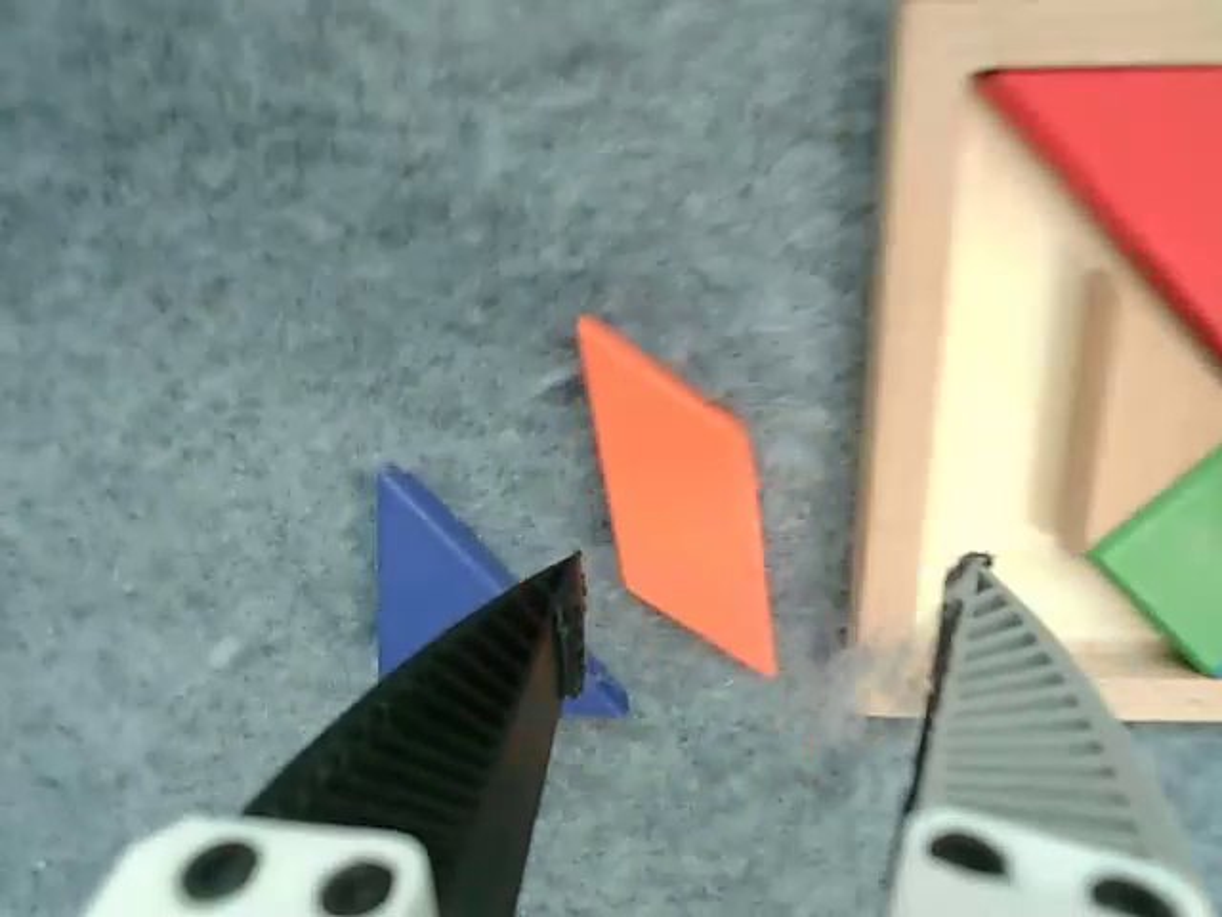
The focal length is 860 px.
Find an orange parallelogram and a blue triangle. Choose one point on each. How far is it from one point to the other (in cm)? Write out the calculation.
Orange parallelogram: at (676, 459), depth: about 14.1 cm
Blue triangle: at (440, 574), depth: about 15.0 cm
Offset across the image: about 4.5 cm
Depth offset = 15.0 - 14.1 = 0.9 cm
Straight-line distance = sqrt(offset across the image^2 + depth offset^2) = sqrt(4.5^2 + 0.9^2) = 4.6 cm
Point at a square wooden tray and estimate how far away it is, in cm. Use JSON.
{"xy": [974, 367], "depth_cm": 14.1}
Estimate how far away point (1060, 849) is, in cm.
7.1
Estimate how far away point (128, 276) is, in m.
0.14
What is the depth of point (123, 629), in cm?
16.7
